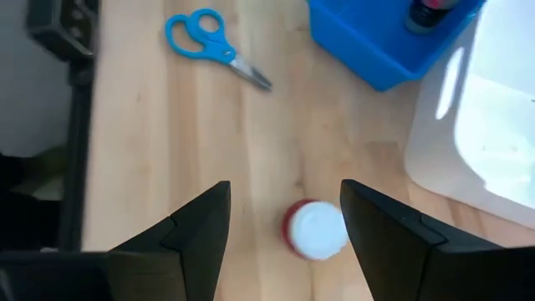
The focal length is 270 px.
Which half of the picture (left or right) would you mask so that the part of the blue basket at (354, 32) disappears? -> right
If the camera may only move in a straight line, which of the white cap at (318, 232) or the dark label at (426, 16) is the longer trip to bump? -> the dark label
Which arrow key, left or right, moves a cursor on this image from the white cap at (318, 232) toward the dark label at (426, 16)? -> right
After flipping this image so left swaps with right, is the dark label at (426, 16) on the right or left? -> left
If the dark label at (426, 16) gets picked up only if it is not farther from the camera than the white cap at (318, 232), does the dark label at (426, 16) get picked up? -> no
